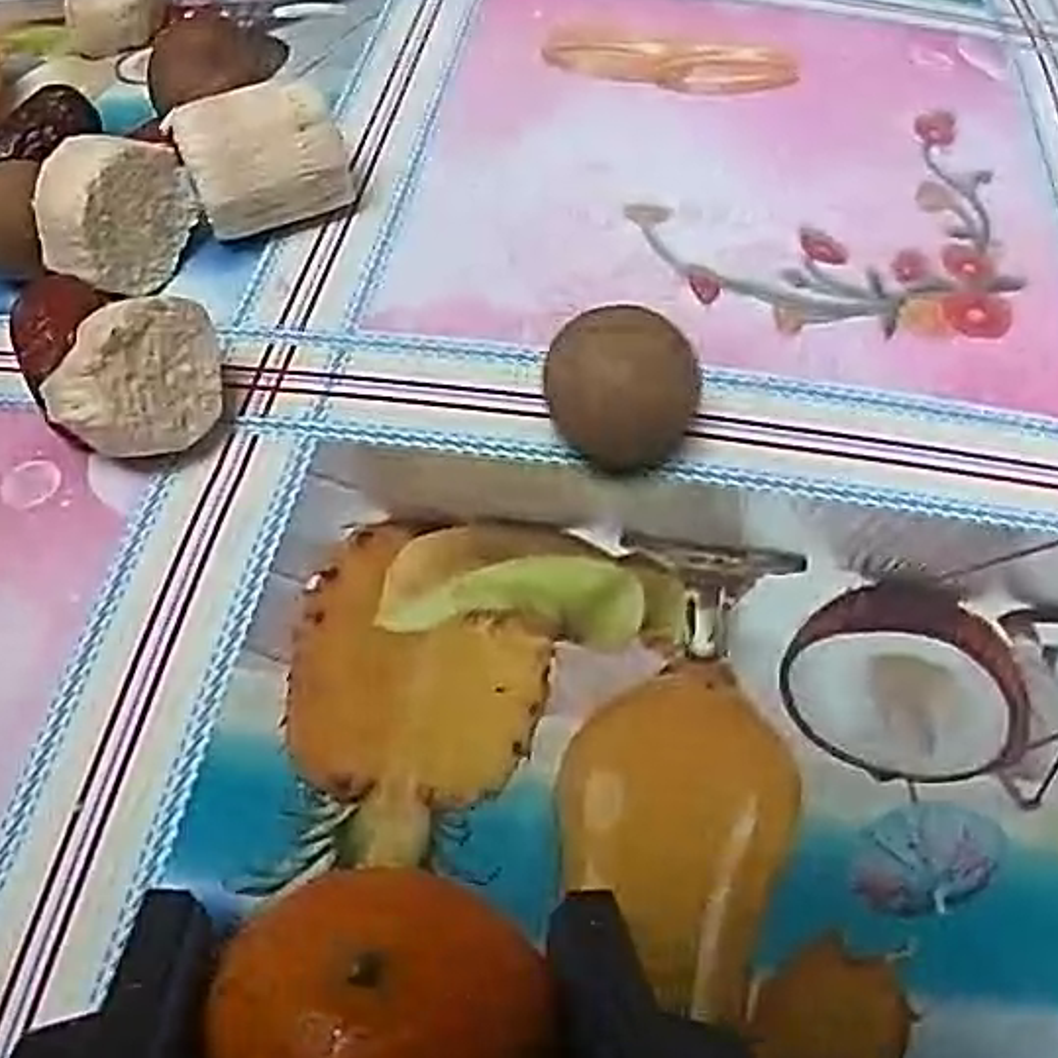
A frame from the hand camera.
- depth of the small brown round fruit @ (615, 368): 0.16 m
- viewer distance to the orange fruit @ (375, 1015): 0.10 m
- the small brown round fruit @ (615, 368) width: 0.02 m
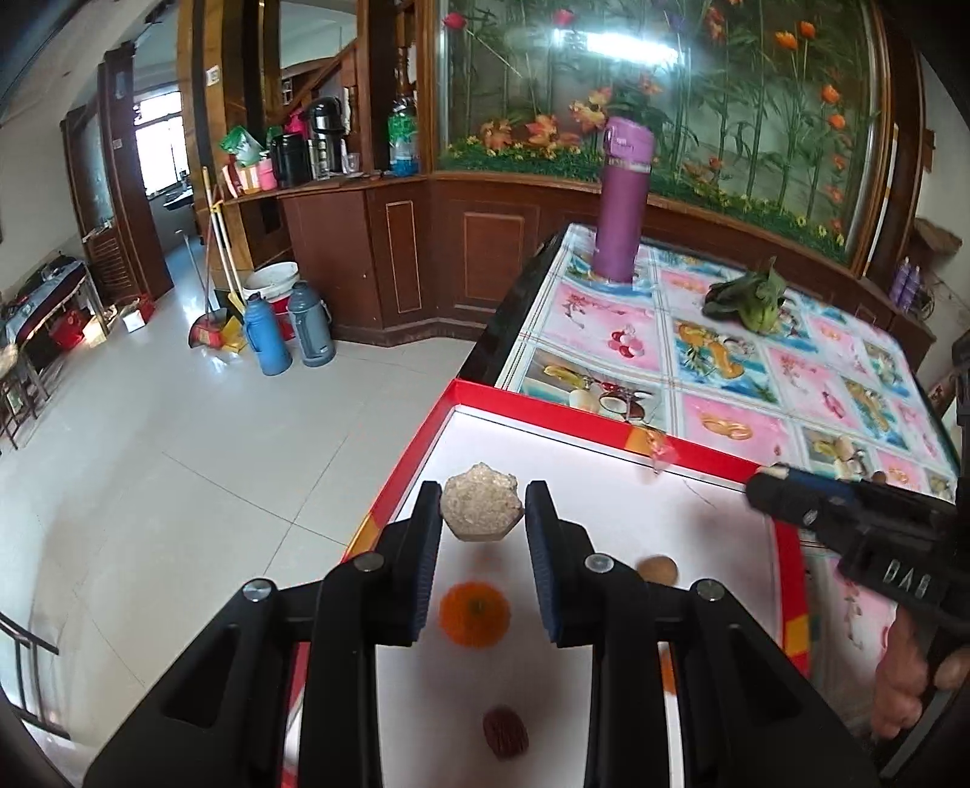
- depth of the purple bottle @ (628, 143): 0.34 m
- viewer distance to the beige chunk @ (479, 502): 0.11 m
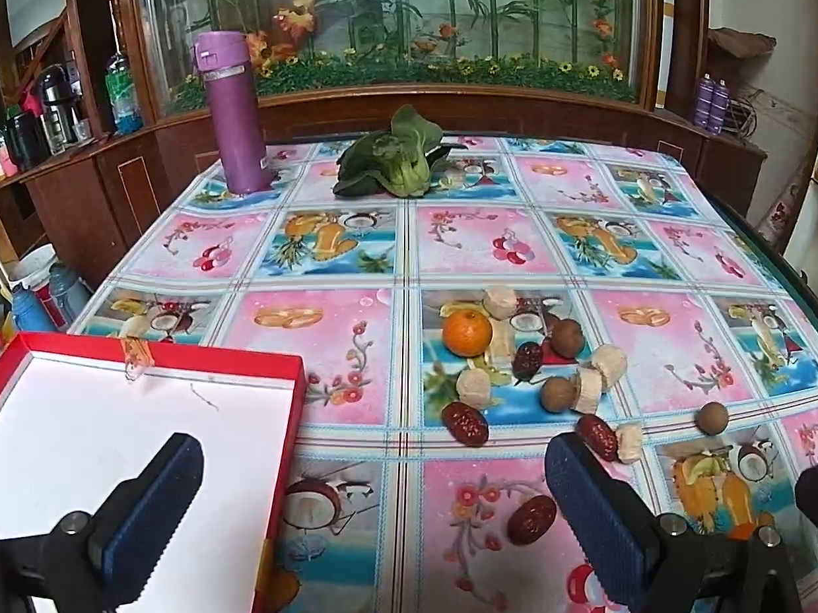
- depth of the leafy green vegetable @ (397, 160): 0.41 m
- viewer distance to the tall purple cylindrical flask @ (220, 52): 0.37 m
